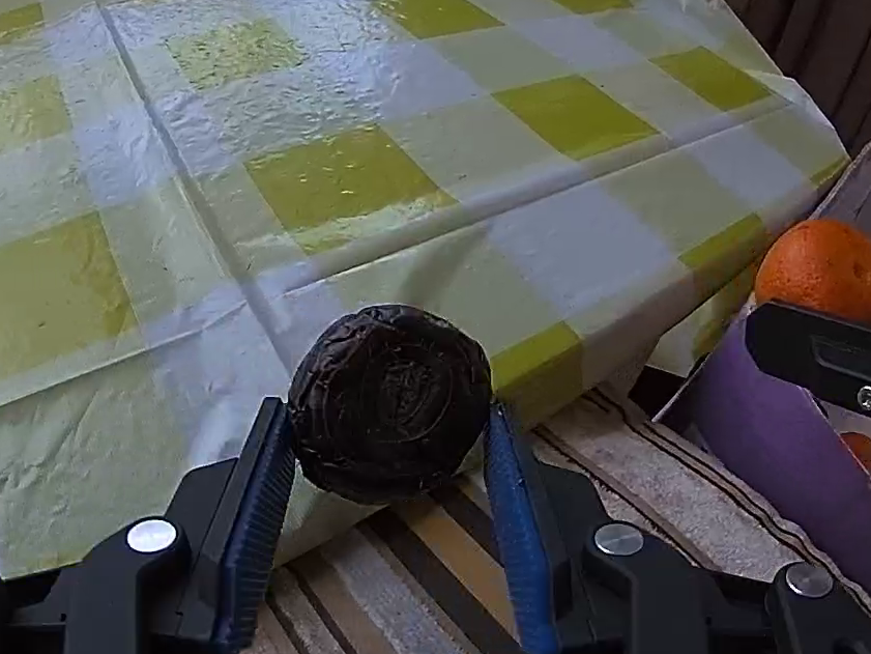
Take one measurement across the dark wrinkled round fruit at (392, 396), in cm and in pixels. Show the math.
Real size: about 3.8 cm
Edges: (353, 501), (424, 311)
Apparent size = sqrt((424 - 353)^2 + (501 - 311)^2) = 203 px
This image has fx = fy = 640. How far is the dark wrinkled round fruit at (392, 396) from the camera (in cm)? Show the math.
Distance from the camera = focal length * real size / apparent size = 640 * 3.8 / 203 = 12.0 cm
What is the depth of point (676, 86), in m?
0.299
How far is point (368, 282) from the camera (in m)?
0.187
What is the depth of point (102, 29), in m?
0.294
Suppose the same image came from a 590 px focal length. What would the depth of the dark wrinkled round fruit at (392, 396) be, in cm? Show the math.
Distance from the camera = focal length * real size / apparent size = 590 * 3.8 / 203 = 11.0 cm
